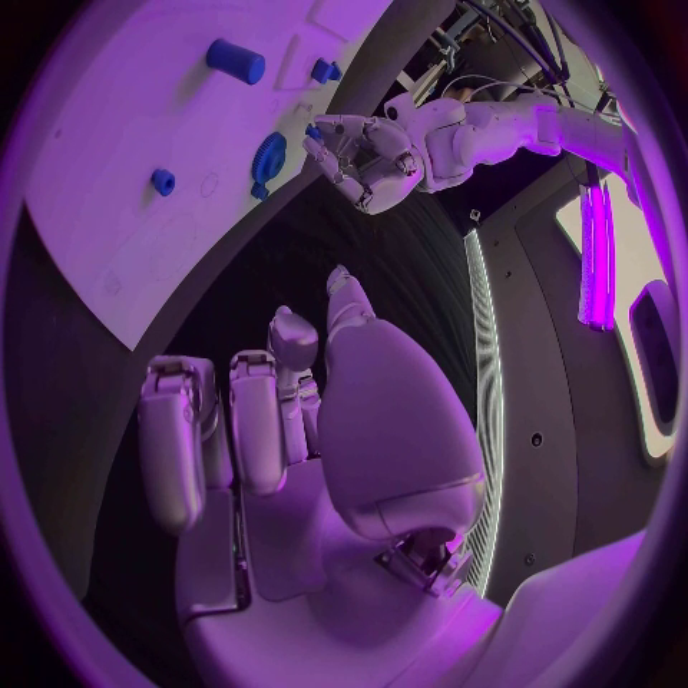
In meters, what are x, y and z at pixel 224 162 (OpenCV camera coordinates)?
(-0.118, -0.150, 0.147)

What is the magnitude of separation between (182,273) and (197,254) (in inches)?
1.02

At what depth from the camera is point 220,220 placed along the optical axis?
199 millimetres

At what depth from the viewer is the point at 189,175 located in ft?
0.382

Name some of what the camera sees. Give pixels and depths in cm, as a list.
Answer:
- gear [270,156]: 19.2 cm

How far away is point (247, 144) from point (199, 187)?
0.222 feet

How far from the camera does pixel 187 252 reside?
0.173 meters

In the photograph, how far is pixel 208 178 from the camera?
14.1cm

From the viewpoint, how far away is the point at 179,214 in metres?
0.133

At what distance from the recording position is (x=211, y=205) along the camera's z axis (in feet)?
0.558

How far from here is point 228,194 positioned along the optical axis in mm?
186

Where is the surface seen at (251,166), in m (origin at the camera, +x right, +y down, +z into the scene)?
(-0.110, -0.179, 0.193)

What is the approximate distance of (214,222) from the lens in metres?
0.192
